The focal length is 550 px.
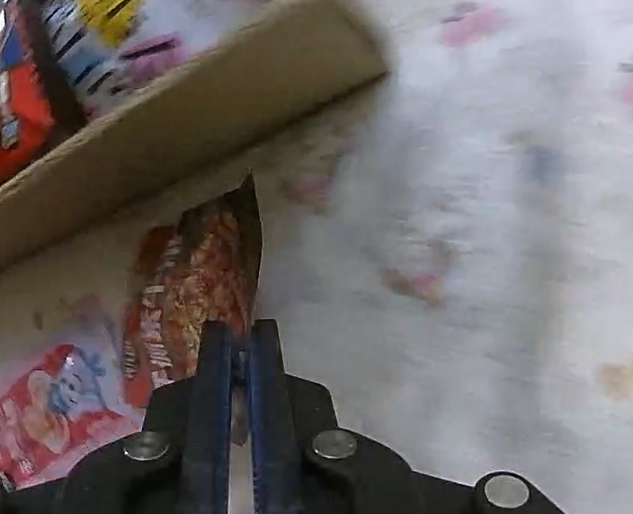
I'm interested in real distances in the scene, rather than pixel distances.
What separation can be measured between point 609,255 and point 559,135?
0.034 meters

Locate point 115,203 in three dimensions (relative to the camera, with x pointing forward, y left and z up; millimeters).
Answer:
(180, 68, 18)

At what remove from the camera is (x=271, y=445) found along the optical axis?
0.275ft

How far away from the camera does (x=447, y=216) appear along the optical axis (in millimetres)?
149

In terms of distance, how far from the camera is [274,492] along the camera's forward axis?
0.245ft

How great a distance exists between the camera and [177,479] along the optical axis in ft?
0.257

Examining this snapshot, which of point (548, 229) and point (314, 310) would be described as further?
point (314, 310)

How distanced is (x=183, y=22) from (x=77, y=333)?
133 mm

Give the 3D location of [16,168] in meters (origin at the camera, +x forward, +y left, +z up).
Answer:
(0.147, 0.090, 0.025)

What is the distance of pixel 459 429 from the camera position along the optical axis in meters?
0.139

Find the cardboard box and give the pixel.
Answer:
[118, 175]

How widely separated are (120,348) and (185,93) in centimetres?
11.8

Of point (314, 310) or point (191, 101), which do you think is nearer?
point (191, 101)

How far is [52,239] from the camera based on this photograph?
0.642 feet

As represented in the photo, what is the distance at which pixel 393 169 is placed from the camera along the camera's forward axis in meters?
0.160

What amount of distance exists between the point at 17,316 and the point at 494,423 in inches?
7.74

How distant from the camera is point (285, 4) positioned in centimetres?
8.8

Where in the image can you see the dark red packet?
[199, 292]
